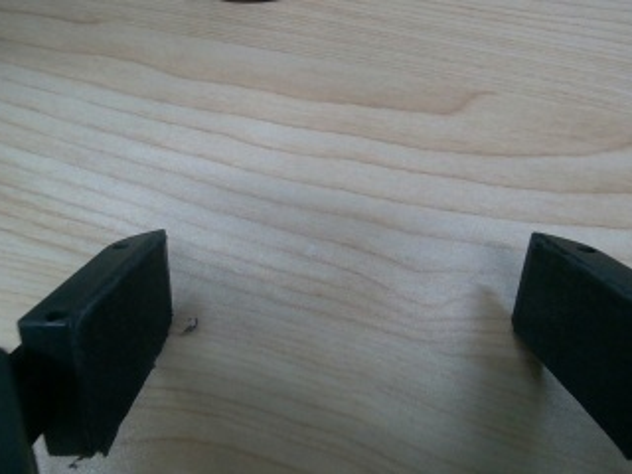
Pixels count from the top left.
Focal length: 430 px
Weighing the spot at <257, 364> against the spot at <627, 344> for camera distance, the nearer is the spot at <627, 344>.
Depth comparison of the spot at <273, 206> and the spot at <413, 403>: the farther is the spot at <273, 206>.
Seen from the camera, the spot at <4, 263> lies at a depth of 10.7 cm.
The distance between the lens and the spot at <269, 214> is 11.5 cm.
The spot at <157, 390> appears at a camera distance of 9.4 cm.
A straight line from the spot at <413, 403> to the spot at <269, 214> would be 5.8 cm long.
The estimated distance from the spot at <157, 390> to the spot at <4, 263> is 5.4 cm.
